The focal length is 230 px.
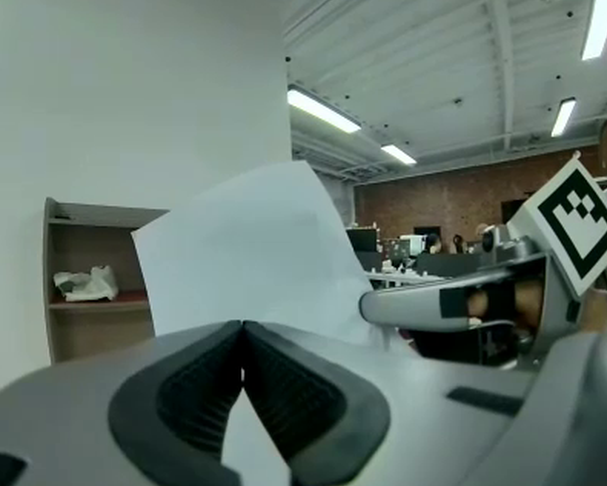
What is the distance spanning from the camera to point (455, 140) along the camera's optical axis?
12.684 ft

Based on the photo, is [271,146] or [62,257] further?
[271,146]

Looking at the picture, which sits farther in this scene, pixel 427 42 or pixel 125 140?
pixel 427 42

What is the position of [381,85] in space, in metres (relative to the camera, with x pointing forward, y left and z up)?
(2.316, -0.980, 1.731)

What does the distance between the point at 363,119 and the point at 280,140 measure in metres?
2.631

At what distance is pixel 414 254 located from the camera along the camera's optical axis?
312.9 centimetres

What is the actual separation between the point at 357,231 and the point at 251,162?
2340mm

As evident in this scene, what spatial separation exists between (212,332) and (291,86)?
208.6cm

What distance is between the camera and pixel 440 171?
187.57 inches

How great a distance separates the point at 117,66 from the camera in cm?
48.4

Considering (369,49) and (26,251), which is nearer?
(26,251)

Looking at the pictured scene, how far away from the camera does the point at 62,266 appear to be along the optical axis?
1.431 ft

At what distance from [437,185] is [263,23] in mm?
4973

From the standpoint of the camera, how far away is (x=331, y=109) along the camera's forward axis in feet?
6.864

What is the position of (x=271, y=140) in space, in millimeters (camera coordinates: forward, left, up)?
(1020, 138, 481)

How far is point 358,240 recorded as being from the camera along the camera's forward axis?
3.092m

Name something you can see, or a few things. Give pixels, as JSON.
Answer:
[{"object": "paper", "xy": [240, 248]}]

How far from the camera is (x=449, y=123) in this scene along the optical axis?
10.627ft
